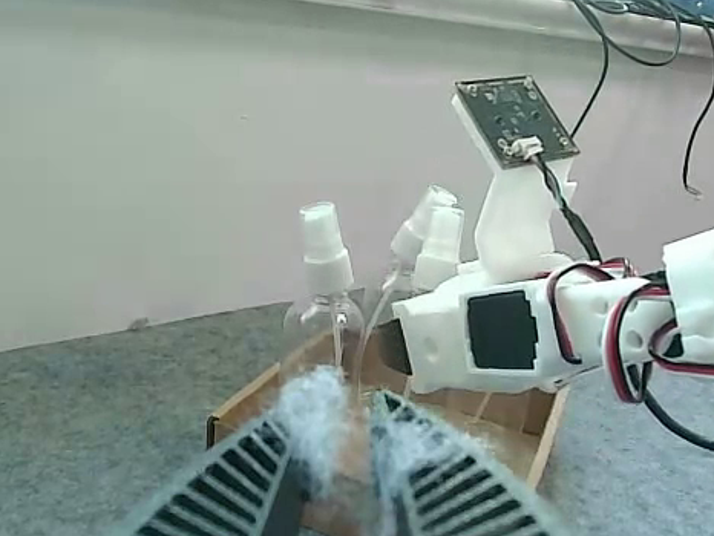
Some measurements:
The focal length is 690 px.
Quick check: how far is the spot at (602,152) from the spot at (428,388), in cm?
=> 59.3 centimetres
Quick one: the spot at (609,144) or the spot at (468,397), which is farther out from the camera?
=> The spot at (609,144)
depth of the spot at (602,152)
I need it in cm.
=> 78.4 centimetres
What is the distance between the camera and the spot at (278,477), in cm?
=> 10.9 centimetres
